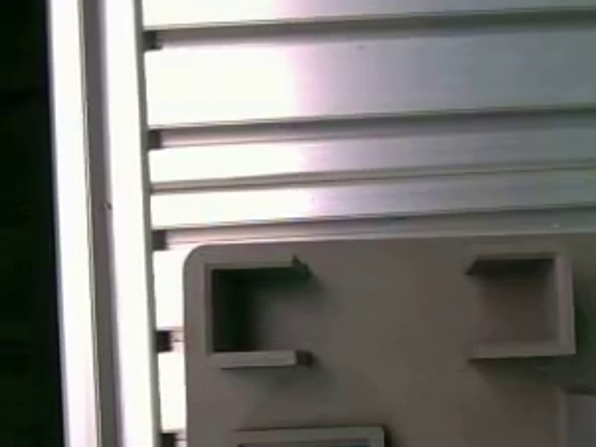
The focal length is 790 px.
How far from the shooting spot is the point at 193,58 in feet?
1.088

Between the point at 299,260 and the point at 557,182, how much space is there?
0.106 m

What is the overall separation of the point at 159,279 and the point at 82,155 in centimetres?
5.8

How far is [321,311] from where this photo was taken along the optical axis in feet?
0.992

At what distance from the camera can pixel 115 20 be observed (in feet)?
1.107

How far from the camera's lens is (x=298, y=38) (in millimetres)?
329

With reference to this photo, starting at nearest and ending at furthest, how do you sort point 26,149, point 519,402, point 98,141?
point 519,402
point 98,141
point 26,149

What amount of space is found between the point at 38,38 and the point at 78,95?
3.243ft

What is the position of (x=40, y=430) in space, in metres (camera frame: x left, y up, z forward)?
(0.371, -0.302, 1.164)

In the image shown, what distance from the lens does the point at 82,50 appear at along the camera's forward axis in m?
0.336

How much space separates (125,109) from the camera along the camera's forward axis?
0.331m

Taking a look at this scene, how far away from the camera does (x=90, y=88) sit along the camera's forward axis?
33.5cm

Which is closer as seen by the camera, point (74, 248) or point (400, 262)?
point (400, 262)

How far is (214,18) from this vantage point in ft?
1.094

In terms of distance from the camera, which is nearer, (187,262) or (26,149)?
(187,262)

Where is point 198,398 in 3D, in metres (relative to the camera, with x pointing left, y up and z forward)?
(0.038, -0.067, 0.302)

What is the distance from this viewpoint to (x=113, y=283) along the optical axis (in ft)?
1.054

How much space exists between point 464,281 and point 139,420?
137 millimetres

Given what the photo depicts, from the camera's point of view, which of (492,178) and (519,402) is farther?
(492,178)

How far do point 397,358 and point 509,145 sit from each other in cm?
9.6

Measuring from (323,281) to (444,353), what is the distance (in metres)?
0.054

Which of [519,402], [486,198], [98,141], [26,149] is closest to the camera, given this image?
[519,402]

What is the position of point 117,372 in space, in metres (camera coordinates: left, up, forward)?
(0.070, -0.059, 0.316)
